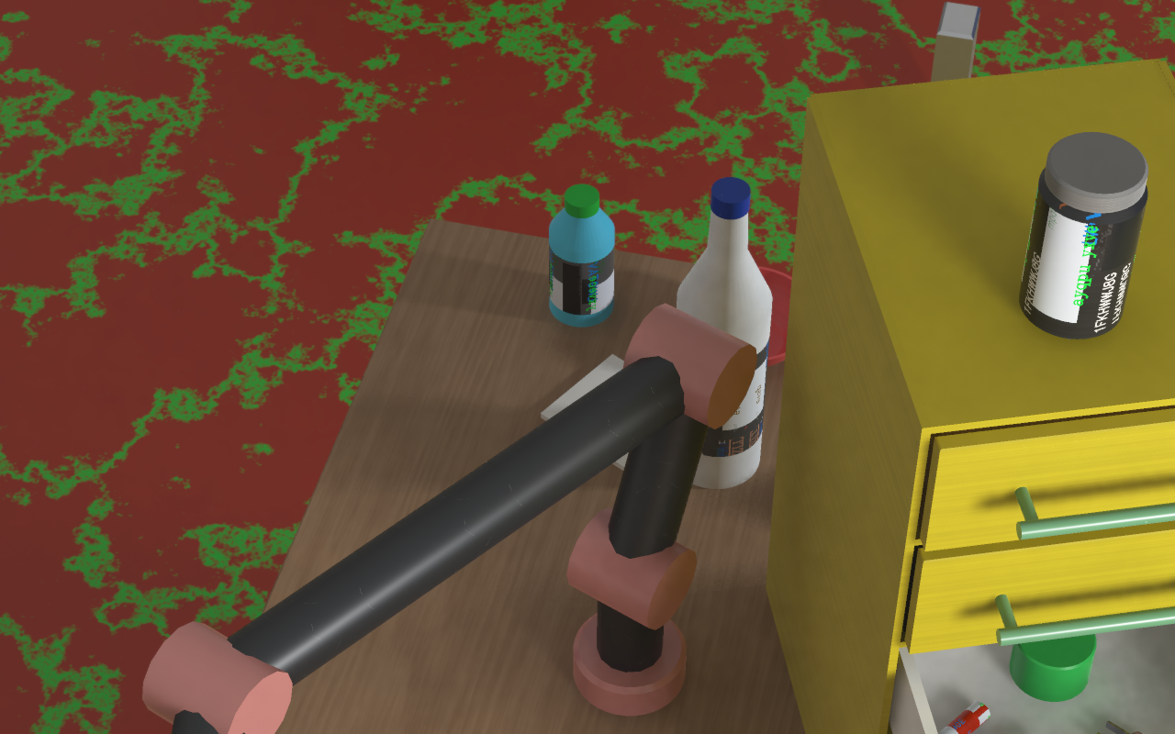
Q: Estimate how far from the lens the spot at (602, 707) is. In feet, please. Just the number.
A: 6.6
Q: how far is the cylinder @ (1053, 667) from the jar @ (1084, 235) in real life
In feet, please. Just the number.
A: 1.2
Q: Tell me the distance from the camera to the spot at (653, 617). In feet, please. Just the number.
A: 6.3
Q: Check which of the cylinder @ (1053, 667) and the bottle @ (581, 260) is farther from the camera.
A: bottle
Q: What's the spatial distance between the spot at (434, 295) and the spot at (617, 670), in feet? Just the number.
A: 1.6
Q: camera to the spot at (368, 396) distance pls
In feet, please. Just the number.
A: 7.4
Q: Which is the far one, the spot at (434, 544) or the jar @ (1084, 235)?
A: spot at (434, 544)
Q: what depth is the spot at (617, 670) at
In feet, please. Just the number.
A: 6.5
